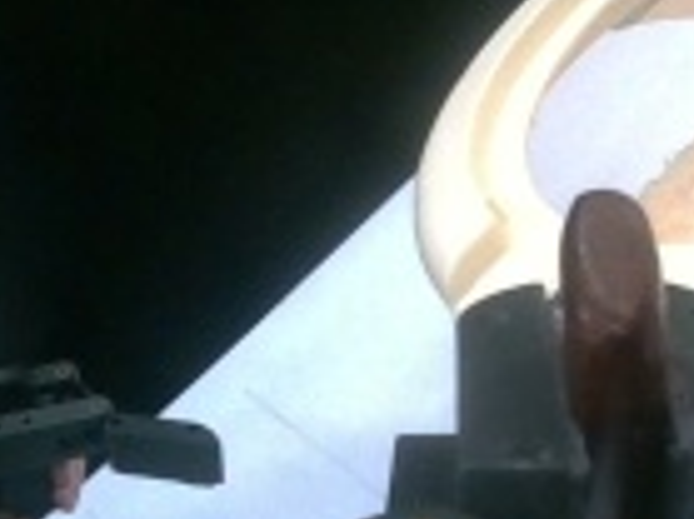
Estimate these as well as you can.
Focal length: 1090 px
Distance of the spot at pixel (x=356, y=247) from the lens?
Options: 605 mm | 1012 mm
605 mm
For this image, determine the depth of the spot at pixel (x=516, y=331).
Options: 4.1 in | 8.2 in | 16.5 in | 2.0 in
4.1 in
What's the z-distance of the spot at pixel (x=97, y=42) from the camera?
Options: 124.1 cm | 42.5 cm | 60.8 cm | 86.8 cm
124.1 cm
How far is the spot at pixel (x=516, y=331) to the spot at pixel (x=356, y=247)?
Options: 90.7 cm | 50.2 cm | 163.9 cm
50.2 cm
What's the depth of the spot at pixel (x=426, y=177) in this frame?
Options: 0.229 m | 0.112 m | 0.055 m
0.229 m
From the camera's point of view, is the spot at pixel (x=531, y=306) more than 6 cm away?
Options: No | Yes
Yes
